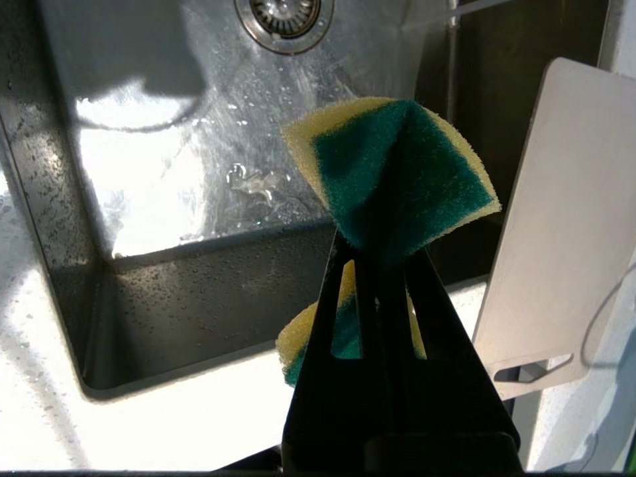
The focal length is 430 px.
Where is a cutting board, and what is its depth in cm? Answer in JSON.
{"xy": [605, 126], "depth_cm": 42.9}
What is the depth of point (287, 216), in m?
0.553
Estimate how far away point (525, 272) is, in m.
0.448
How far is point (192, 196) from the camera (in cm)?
49.1
